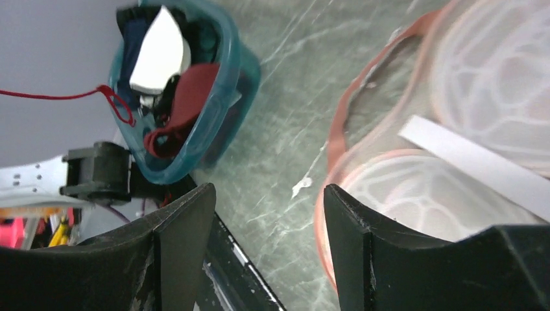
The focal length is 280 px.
Is it a move to the right to line the TCP up with the bra located at x=476, y=94?
A: Yes
B: No
A
How much approach distance remains between the fingertips and the bra located at x=476, y=94?
A: 4.8 cm
B: 10.4 cm
C: 22.8 cm
D: 2.2 cm
B
